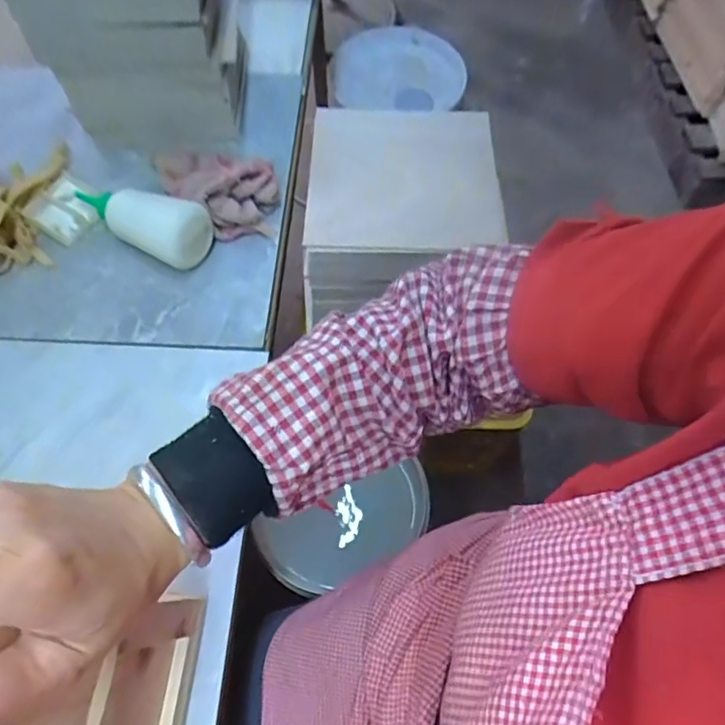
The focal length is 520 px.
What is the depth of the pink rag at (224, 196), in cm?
56.0
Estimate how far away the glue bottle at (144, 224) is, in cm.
53.4
